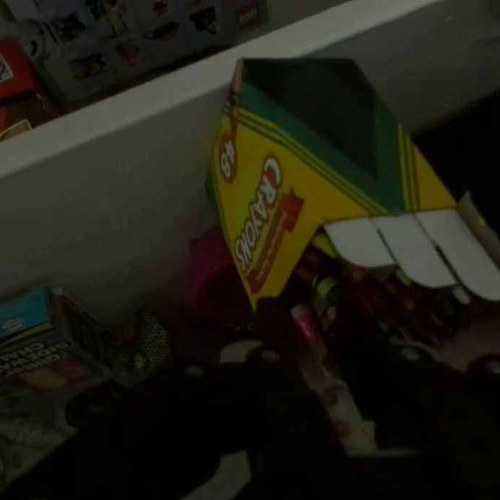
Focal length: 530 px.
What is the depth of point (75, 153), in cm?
22.0
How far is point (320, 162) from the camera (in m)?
0.185
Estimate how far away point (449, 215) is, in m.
0.181
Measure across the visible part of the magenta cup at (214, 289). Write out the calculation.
Real span ≈ 5.1 cm
Edge pixels: (195, 238), (225, 319)
Span in the image = √((225 - 195)² + (319 - 238)²) = 86 px
